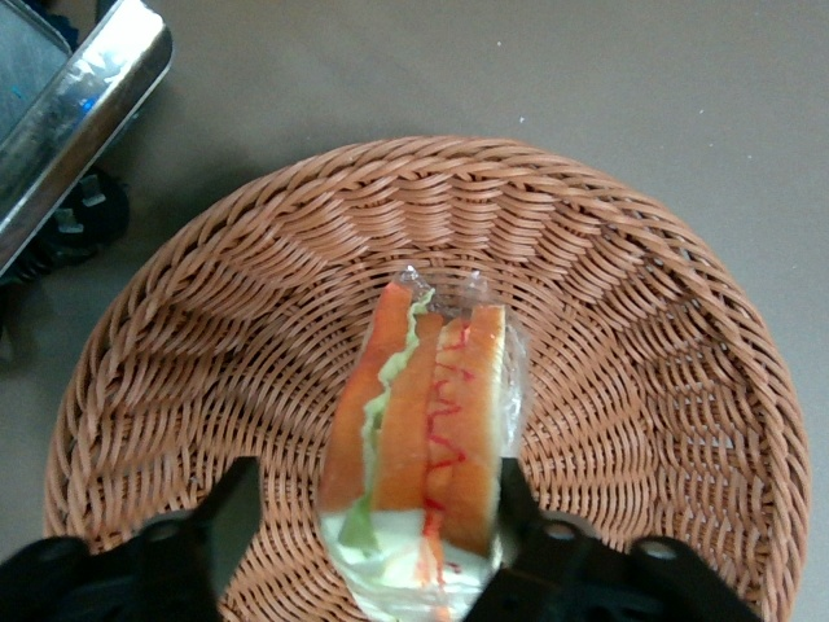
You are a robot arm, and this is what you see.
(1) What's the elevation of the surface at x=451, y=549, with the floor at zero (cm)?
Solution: 13.0 centimetres
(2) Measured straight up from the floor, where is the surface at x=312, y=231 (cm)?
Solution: 3.6 centimetres
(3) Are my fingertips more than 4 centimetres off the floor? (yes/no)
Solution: Yes
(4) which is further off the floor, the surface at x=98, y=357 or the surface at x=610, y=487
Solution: The surface at x=98, y=357
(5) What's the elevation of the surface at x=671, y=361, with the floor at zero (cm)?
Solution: 3.3 centimetres
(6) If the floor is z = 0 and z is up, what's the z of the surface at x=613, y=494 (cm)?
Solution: 1.9 centimetres
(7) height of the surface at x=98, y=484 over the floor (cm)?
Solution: 4.5 centimetres
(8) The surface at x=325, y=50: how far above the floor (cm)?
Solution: 0.0 centimetres
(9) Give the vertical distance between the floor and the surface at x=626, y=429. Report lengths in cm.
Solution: 1.7 centimetres
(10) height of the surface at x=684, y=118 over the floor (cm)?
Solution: 0.0 centimetres
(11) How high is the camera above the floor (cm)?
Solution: 23.9 centimetres
